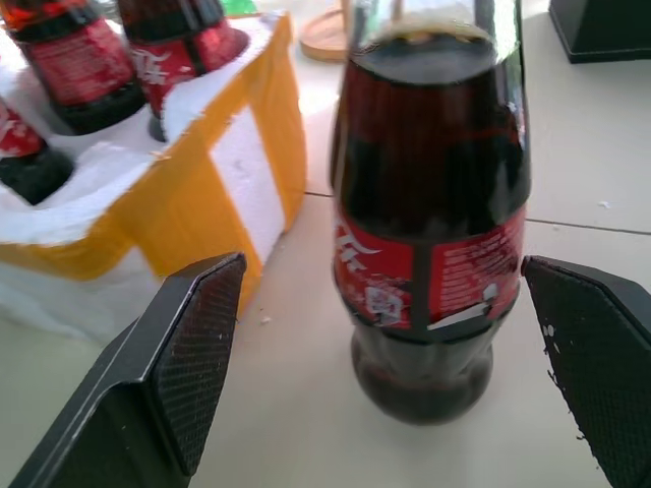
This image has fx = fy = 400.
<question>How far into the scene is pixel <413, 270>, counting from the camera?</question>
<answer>~0.096m</answer>
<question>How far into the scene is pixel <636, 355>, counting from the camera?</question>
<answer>~0.063m</answer>
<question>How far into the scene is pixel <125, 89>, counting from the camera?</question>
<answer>~0.221m</answer>
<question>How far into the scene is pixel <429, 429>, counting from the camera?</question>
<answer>~0.163m</answer>
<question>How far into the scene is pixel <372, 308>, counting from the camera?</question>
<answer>~0.110m</answer>
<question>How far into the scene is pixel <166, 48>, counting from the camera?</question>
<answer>~0.174m</answer>
